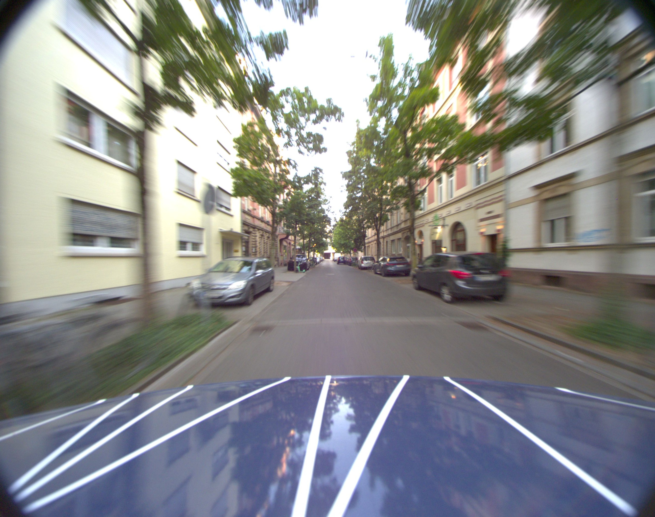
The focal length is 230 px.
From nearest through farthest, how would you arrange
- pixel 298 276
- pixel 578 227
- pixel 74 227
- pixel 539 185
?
pixel 74 227 → pixel 578 227 → pixel 539 185 → pixel 298 276

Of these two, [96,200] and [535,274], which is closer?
[96,200]

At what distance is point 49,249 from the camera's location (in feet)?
18.0

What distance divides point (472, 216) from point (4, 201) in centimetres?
1723

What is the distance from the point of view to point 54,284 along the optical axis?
5586 millimetres

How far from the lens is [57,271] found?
5658mm

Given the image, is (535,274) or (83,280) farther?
(535,274)

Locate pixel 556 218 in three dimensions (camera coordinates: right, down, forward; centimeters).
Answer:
(845, -157, 853)

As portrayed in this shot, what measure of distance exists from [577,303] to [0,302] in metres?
14.1

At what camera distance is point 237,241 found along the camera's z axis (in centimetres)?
1698

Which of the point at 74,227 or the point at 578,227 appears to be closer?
the point at 74,227

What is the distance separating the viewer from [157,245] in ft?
29.4

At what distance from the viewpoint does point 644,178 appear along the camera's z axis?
6.15m

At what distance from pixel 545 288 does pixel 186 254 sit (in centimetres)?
1534

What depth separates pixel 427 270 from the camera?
334 inches

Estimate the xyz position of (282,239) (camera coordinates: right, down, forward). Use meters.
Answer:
(-6.65, -3.11, 33.02)

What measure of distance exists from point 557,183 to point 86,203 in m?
15.0

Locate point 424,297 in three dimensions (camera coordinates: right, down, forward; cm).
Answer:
(362, 137, 866)

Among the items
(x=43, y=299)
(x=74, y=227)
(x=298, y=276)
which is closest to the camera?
(x=43, y=299)

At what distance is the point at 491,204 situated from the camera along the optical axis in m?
11.7

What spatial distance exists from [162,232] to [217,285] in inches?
186

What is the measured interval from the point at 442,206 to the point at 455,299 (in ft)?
38.5

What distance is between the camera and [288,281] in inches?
572
